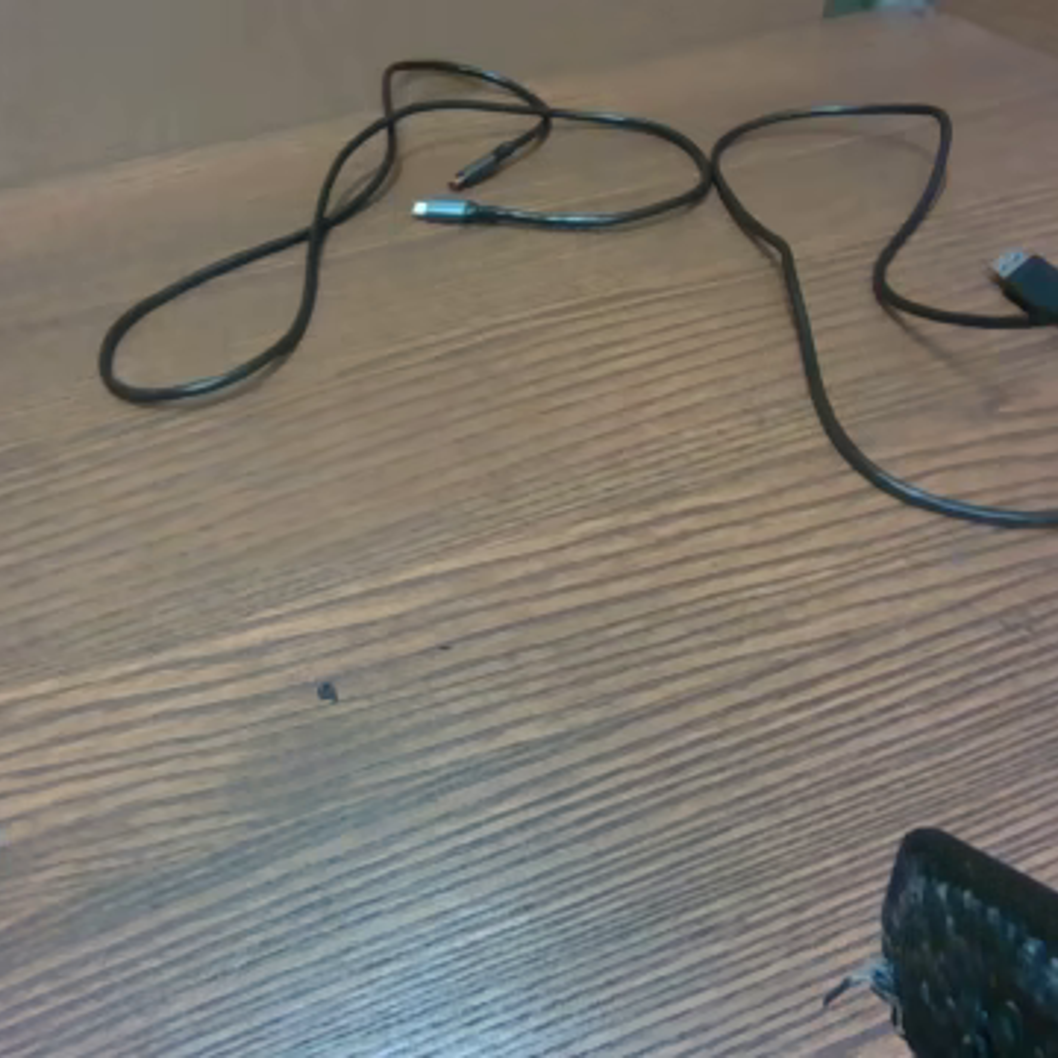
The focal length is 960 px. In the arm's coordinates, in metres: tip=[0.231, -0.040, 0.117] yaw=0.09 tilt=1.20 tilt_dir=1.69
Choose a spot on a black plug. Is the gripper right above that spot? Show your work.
Black plug: at (1033, 283)
Where the gripper would land: below the picture
Offset right in the picture ≈ 0.228 m
Offset up in the picture ≈ 0.293 m
Picture right, in the arm's axes = (cos(yaw), sin(yaw)) = (cos(0.09), sin(0.09)) = (0.996, 0.090)
Picture up, in the arm's axes = (-sin(yaw), cos(yaw)) = (-0.090, 0.996)
Move = offset right × picture right + offset up × picture up = 0.228 × (0.996, 0.090) + 0.293 × (-0.090, 0.996) = (0.201, 0.312) m
Goal = tip + move = (0.231, -0.040) + (0.201, 0.312) = (0.432, 0.272) m
Distance to move = √(0.201² + 0.312²) = 0.371 m
Lined up (within 0.02 m)? 0.371 ≥ 0.02, so no
